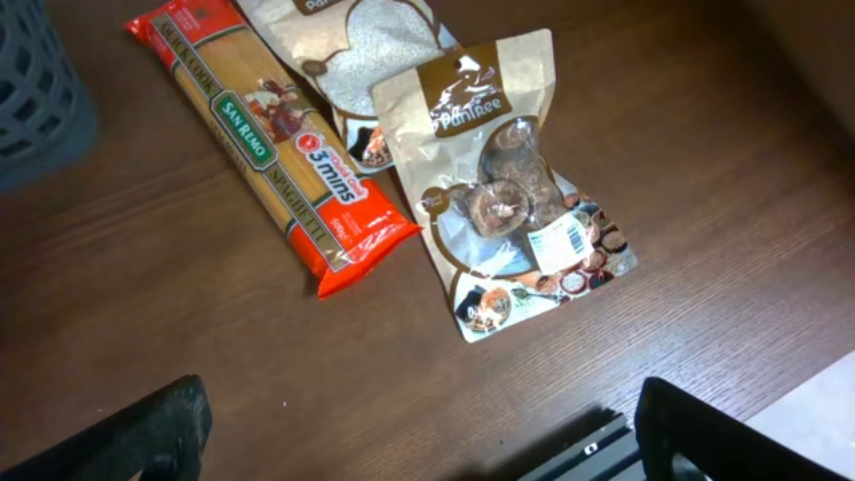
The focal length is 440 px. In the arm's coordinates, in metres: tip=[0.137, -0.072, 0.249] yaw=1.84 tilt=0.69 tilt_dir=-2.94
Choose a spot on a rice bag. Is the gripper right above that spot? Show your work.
Rice bag: pixel (349, 42)
Where the gripper would land: (407, 367)
Offset right in the picture ≈ -0.059 m
Offset up in the picture ≈ 0.288 m
Picture right, in the arm's axes = (cos(yaw), sin(yaw)) = (cos(1.84), sin(1.84)) = (-0.266, 0.964)
Picture up, in the arm's axes = (-sin(yaw), cos(yaw)) = (-0.964, -0.266)
Move = offset right * picture right + offset up * picture up = -0.059 * (-0.266, 0.964) + 0.288 * (-0.964, -0.266) = (-0.262, -0.133) m
Goal = tip + move = (0.137, -0.072) + (-0.262, -0.133) = (-0.125, -0.205) m
Length of the move = sqrt((-0.262)^2 + (-0.133)^2) = 0.294 m
Lined up (within 0.02 m)? 0.294 >= 0.02, so no
